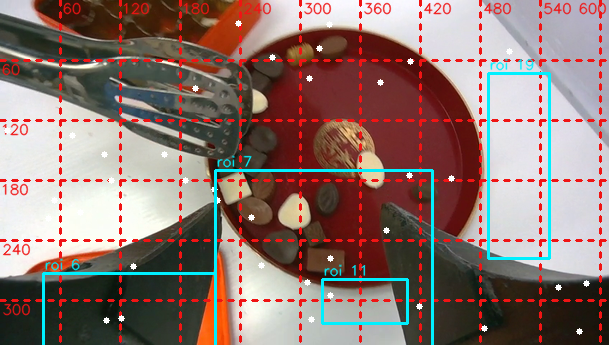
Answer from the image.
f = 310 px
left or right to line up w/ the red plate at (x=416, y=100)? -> right
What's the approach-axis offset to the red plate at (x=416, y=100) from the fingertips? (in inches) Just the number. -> 9
